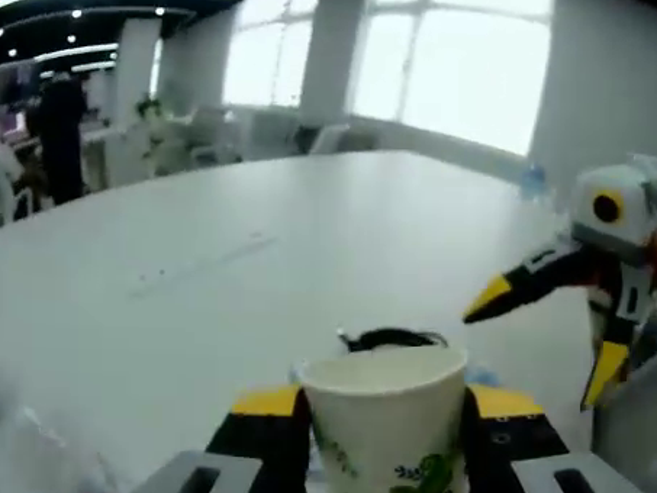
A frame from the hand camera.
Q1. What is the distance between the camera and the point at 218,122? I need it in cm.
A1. It's about 258.2 centimetres away.

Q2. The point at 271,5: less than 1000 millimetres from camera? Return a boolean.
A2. False

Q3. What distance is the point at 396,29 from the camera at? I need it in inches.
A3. It's about 88.9 inches away.

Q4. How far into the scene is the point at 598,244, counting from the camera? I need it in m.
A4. I'd say 0.177 metres.

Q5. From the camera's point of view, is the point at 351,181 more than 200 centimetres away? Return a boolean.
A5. False

